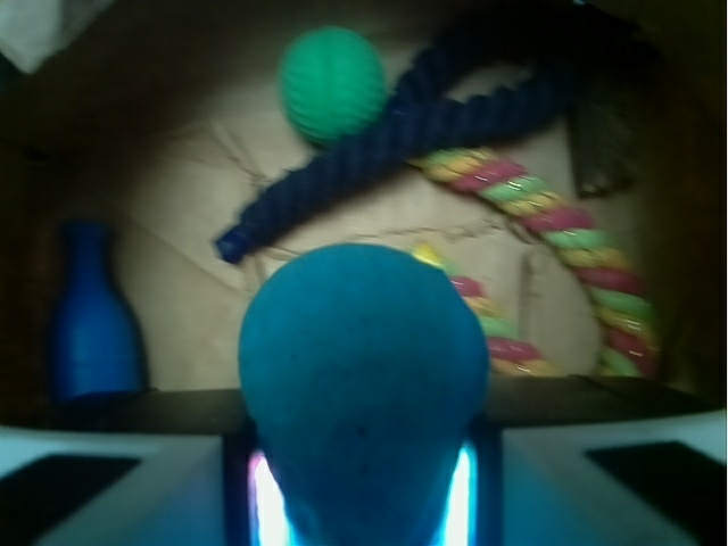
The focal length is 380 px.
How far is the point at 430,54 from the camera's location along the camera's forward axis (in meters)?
0.140

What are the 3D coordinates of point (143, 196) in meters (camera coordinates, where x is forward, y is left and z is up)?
(0.165, 0.091, 0.037)

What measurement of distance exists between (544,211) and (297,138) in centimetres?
10.5

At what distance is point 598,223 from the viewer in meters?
0.145

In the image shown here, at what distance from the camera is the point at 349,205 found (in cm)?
16.0

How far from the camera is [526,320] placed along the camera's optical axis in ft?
0.497

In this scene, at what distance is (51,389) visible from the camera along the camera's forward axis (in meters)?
0.149

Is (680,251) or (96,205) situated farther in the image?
(96,205)

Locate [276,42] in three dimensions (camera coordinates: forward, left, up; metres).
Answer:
(0.155, 0.029, 0.100)

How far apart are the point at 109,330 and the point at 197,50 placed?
0.403 ft

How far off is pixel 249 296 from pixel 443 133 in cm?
10.0

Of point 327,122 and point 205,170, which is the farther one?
point 205,170

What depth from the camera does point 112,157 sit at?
6.49 inches

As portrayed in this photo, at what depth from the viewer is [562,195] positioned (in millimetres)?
148

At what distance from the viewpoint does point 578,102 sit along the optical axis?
0.442 feet

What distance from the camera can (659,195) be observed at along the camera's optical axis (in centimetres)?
13.2

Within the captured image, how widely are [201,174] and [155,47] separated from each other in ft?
0.173

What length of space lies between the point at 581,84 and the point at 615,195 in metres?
0.045

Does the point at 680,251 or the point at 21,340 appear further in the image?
the point at 21,340

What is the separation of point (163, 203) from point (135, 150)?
28mm

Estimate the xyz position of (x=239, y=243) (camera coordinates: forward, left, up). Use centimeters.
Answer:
(14.7, 4.2, 1.4)
